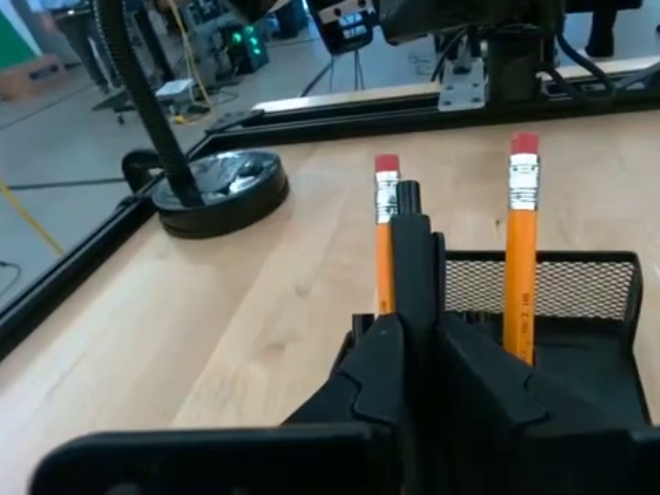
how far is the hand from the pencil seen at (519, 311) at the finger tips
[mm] 25
